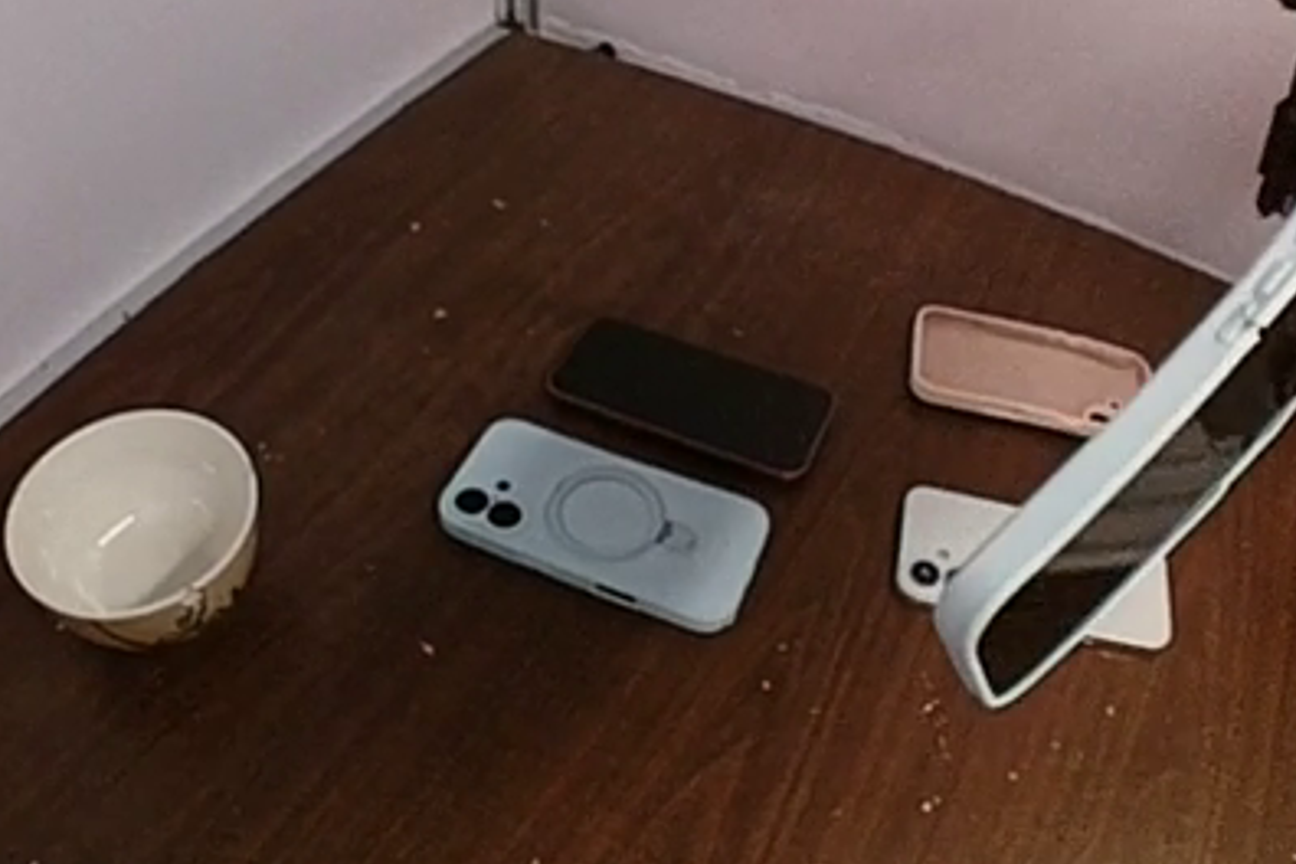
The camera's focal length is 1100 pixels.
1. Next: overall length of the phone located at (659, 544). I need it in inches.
6.0
